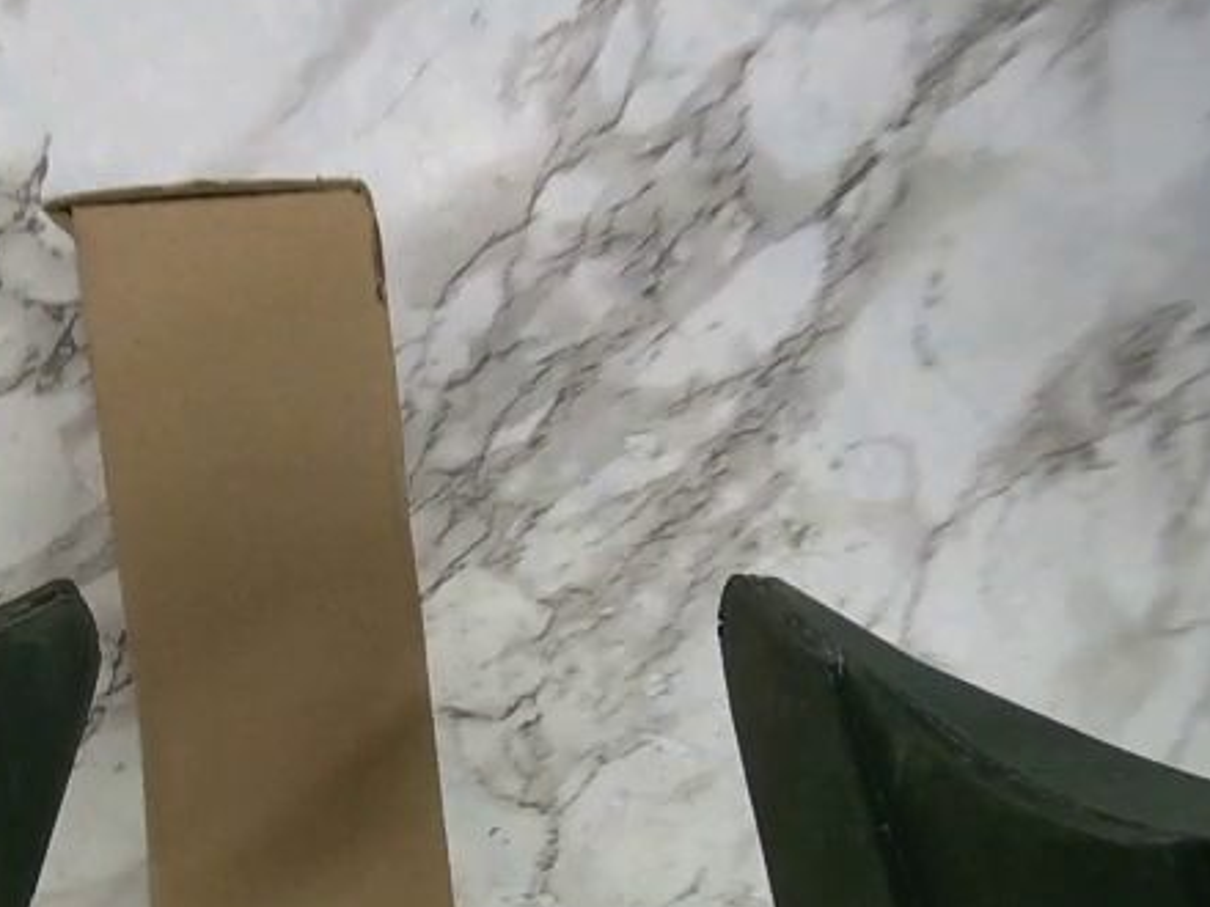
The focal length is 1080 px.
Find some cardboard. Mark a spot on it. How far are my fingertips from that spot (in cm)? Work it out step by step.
Where the fingertips would meet: pixel (406, 602), depth ≈ 14.9 cm
Cardboard: pixel (232, 295), depth ≈ 17.8 cm
Ahead = object depth − fingertip depth = 17.8 − 14.9 = 2.9 cm
Right of the fingertips ≈ -3.0 cm
Down from the fingertips ≈ -4.7 cm
Distance = √(ahead² + right² + down²) = √(2.9² + (-3.0)² + (-4.7)²) = 6.3 cm
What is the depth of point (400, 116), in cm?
28.4
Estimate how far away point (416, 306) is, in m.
0.29
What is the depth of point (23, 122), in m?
0.26
